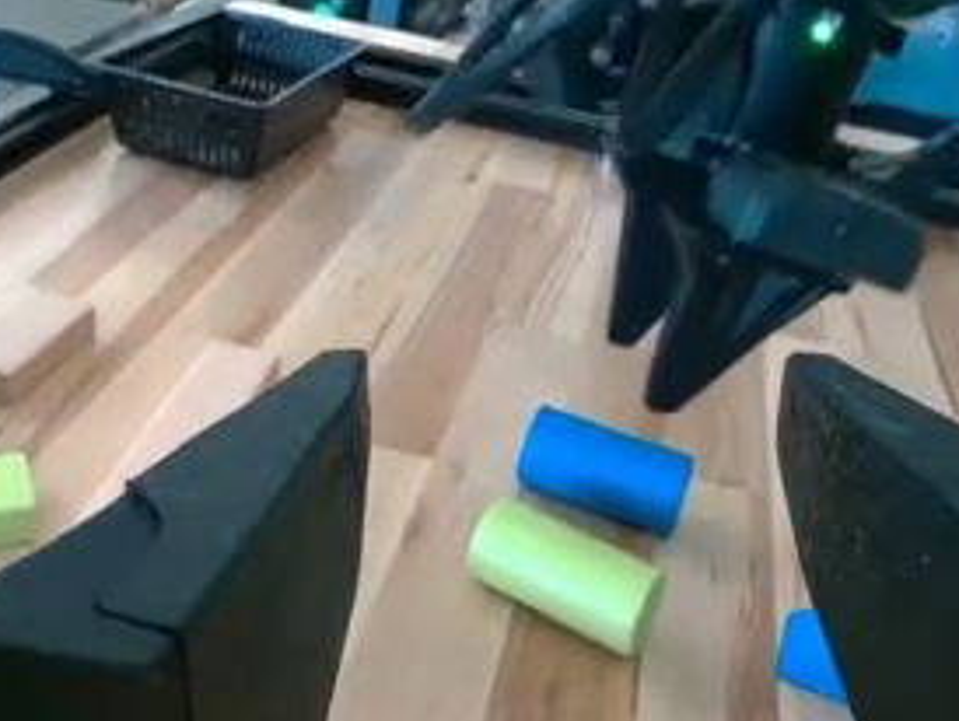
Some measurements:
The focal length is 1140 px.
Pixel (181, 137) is 21 mm above the table.
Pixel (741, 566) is 0 mm above the table.
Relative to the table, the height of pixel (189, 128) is 28 mm.
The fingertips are 211 mm off the table.
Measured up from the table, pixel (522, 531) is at 22 mm.
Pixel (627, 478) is 24 mm above the table.
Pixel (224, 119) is 39 mm above the table.
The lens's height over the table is 271 mm.
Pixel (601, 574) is 21 mm above the table.
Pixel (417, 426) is 0 mm above the table.
